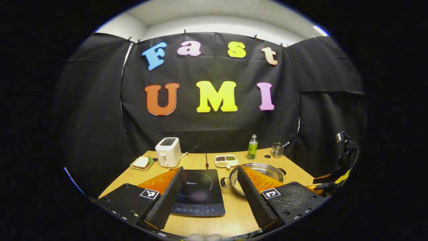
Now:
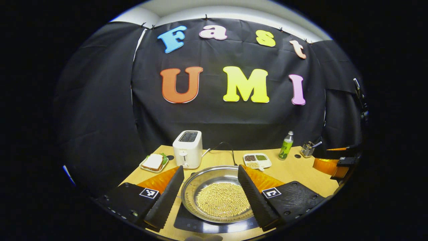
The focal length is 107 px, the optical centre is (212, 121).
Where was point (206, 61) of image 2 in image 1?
[182, 77]
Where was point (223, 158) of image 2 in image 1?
[198, 159]
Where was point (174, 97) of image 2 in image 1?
[157, 110]
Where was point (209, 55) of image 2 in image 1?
[185, 71]
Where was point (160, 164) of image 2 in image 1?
[146, 164]
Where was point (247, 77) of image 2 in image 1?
[217, 90]
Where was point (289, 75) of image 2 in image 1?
[257, 84]
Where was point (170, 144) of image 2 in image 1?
[154, 149]
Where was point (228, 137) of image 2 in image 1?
[203, 142]
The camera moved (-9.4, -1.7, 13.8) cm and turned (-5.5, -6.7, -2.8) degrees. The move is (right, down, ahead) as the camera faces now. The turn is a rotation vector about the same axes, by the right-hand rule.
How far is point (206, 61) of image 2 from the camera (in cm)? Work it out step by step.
Same point in image 1: (182, 77)
Lens distortion: too large to triangulate
Depth ≈ 62.7 cm
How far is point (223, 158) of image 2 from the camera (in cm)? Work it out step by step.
Same point in image 1: (198, 159)
Lens distortion: too large to triangulate
Depth ≈ 59.8 cm
